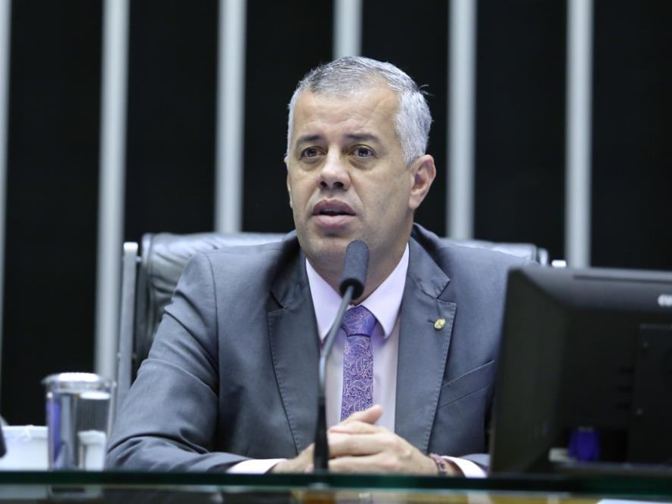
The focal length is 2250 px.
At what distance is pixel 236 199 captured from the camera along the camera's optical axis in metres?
7.03

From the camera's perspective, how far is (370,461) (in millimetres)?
3283

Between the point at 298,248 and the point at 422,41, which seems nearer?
the point at 298,248

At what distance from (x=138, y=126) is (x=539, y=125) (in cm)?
126

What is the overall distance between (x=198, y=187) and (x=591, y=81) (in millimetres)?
1283

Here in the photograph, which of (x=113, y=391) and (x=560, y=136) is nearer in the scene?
(x=113, y=391)

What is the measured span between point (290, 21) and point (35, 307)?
3.96 ft

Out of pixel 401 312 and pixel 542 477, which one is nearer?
pixel 542 477

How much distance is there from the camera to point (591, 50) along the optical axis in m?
7.08

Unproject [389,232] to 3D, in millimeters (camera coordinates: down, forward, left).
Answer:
(-39, 4465, -106)

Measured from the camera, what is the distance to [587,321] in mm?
2659

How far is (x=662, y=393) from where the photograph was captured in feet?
8.80

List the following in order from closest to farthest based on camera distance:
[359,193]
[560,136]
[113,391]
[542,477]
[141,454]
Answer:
[542,477] → [113,391] → [141,454] → [359,193] → [560,136]

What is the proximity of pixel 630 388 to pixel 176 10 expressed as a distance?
4604 mm

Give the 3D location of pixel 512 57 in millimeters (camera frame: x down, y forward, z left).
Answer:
(-614, 7088, -557)

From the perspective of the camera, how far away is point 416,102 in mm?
4582

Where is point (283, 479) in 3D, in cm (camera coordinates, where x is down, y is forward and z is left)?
(24, 233, 5)

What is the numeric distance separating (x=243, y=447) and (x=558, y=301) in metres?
1.58

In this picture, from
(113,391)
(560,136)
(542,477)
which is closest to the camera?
(542,477)

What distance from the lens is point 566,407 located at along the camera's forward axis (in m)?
2.66

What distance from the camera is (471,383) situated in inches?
167

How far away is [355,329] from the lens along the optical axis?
429 cm

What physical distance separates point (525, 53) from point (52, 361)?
1.78 meters
